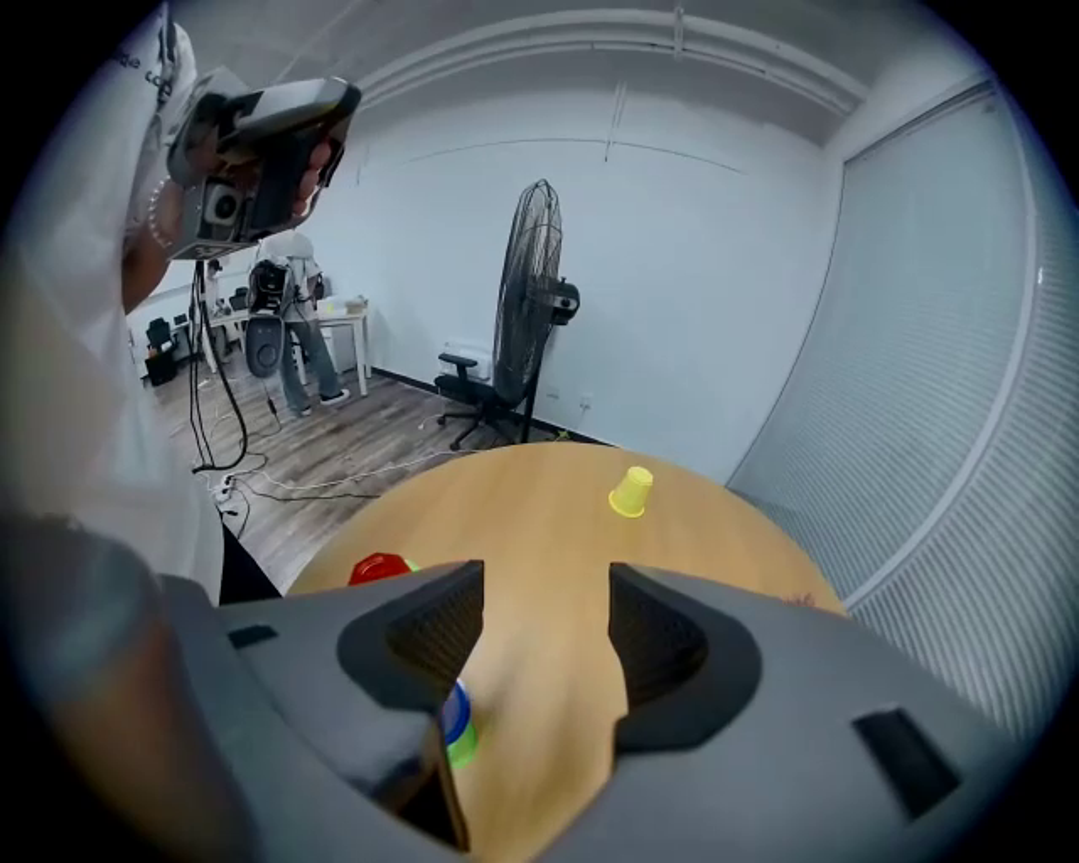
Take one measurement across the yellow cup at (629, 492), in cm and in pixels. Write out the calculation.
Actual size ≈ 9.8 cm
Edge pixels: (622, 516), (638, 466)
Size in the image = √((638 − 622)² + (516 − 466)²) = 52 px
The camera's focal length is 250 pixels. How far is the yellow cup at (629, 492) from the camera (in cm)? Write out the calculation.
Depth = focal length × actual size ÷ size in the image = 250 × 9.8 ÷ 52 = 47.1 cm
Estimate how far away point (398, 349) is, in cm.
231.9
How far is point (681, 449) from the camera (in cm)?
175.0
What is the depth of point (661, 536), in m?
0.421
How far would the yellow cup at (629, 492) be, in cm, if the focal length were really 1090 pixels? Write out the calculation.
Depth = focal length × actual size ÷ size in the image = 1090 × 9.8 ÷ 52 = 205.4 cm
